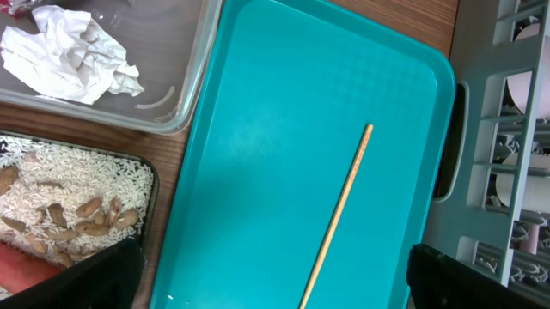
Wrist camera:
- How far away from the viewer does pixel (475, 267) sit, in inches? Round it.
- Close to 12 in.
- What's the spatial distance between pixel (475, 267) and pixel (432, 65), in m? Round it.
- Best guess: 0.24 m.
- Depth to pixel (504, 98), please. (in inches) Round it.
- I'd estimate 12 in.
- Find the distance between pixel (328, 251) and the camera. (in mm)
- Its depth is about 330 mm.
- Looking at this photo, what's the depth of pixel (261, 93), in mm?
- Its depth is about 298 mm.
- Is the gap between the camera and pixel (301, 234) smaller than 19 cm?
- No
